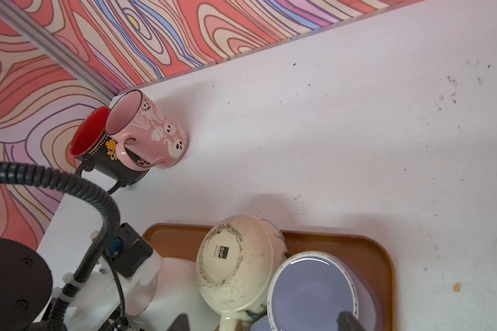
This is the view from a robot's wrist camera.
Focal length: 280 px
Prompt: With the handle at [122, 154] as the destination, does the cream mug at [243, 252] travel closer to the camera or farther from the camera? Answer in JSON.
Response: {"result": "farther"}

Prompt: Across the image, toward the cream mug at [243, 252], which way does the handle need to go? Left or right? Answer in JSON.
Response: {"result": "right"}

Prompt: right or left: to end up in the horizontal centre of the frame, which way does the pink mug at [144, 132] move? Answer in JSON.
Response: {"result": "right"}

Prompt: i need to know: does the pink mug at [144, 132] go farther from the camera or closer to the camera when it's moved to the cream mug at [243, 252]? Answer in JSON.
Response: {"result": "closer"}

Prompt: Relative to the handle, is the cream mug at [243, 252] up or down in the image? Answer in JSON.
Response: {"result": "down"}

